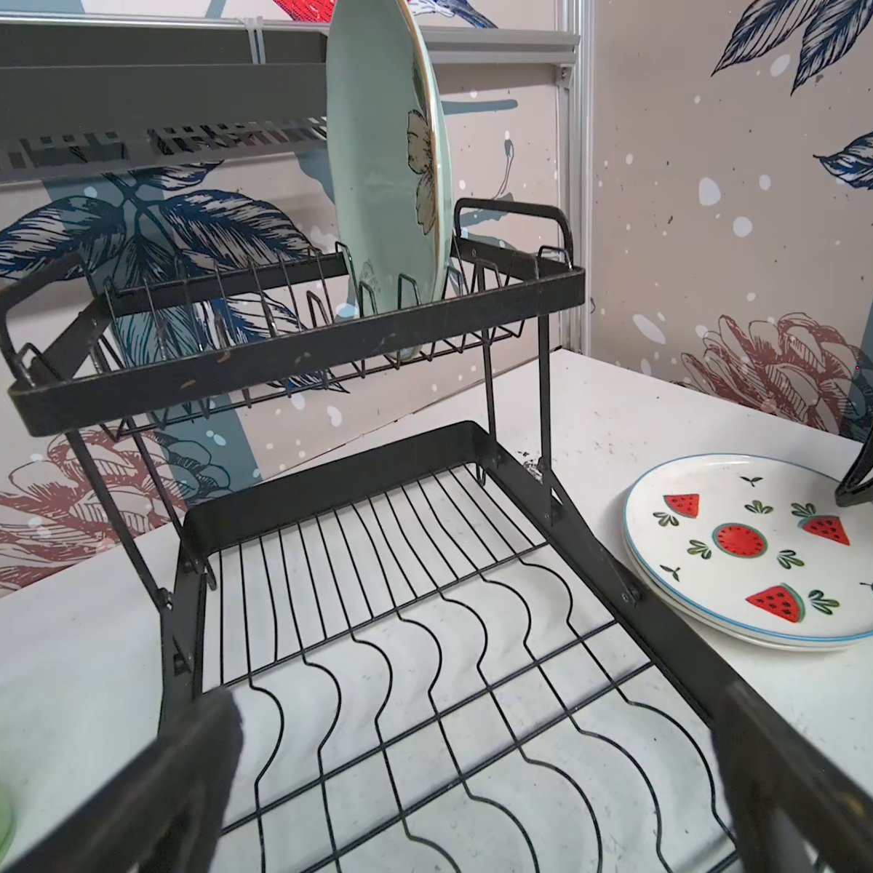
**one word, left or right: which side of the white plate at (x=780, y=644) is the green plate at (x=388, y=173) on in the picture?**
Left

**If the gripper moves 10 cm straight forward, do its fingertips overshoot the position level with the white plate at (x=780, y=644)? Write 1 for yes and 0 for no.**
0

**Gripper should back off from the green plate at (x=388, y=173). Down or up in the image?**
Down

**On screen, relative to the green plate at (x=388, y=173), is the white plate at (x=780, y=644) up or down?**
Down

